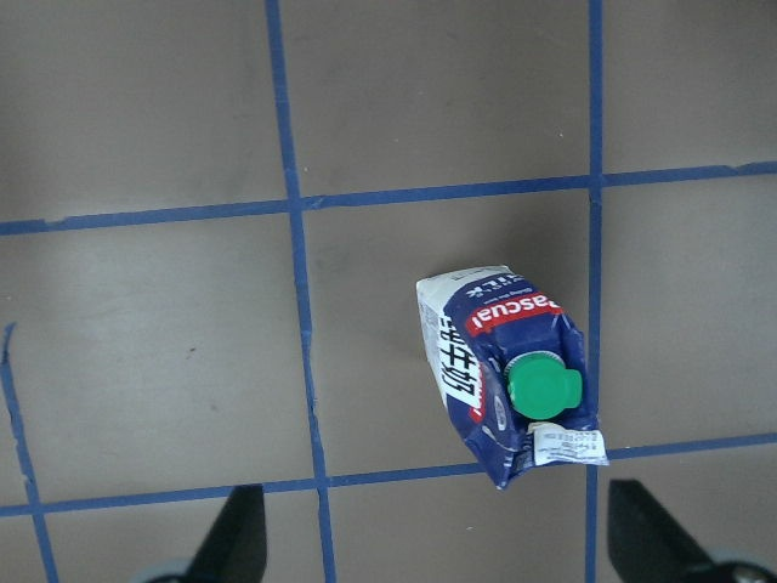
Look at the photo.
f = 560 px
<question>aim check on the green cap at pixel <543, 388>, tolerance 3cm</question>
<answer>no</answer>
